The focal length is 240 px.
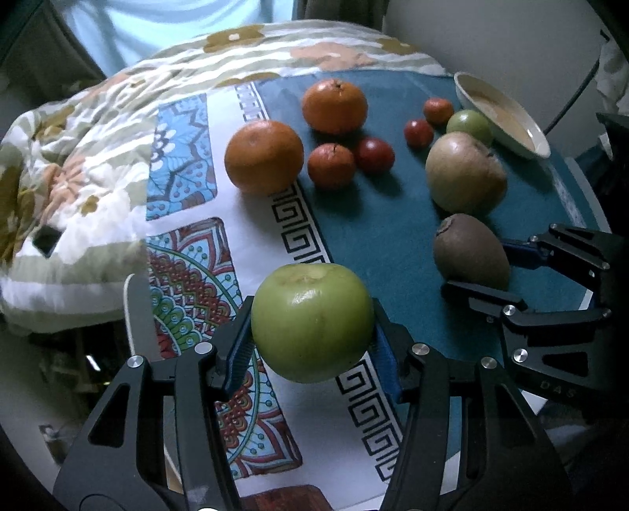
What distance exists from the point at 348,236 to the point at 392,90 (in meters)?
0.241

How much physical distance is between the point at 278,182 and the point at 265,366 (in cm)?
12.3

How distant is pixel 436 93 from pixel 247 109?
280 millimetres

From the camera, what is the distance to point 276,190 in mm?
172

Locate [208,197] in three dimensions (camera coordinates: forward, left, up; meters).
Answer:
(0.181, 0.085, 0.035)

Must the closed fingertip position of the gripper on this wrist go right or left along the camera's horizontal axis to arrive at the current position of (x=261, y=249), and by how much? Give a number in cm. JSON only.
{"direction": "left", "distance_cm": 3.6}

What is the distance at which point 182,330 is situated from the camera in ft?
0.448

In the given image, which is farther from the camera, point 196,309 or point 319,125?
point 319,125

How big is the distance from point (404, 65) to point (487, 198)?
0.848m

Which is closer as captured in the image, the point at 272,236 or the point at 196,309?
the point at 196,309

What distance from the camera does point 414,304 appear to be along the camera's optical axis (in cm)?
15.6

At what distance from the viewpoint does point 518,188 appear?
8.58 inches

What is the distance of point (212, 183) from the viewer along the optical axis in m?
0.187

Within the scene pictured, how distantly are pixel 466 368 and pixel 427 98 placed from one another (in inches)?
13.65

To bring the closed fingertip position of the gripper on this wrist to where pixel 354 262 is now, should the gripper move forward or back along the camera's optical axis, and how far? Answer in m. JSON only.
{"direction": "forward", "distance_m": 0.037}

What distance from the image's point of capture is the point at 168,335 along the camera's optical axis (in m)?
0.132

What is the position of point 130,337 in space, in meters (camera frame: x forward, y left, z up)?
(0.098, 0.101, -0.053)

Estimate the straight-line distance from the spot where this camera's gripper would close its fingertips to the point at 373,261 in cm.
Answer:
6.1

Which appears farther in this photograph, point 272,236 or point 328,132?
point 328,132

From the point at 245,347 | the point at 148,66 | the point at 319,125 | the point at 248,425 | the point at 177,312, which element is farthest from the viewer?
the point at 148,66

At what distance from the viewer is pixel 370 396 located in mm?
128

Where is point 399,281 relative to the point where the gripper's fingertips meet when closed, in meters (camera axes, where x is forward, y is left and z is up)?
(0.033, -0.061, 0.006)

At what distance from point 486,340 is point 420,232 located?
0.347 ft

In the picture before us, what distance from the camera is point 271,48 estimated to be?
671mm

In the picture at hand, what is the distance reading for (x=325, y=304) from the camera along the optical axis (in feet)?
0.283

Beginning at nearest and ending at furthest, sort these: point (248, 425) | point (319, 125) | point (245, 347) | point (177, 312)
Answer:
point (245, 347)
point (248, 425)
point (177, 312)
point (319, 125)

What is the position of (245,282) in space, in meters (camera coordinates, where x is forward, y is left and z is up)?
(0.156, 0.045, -0.027)
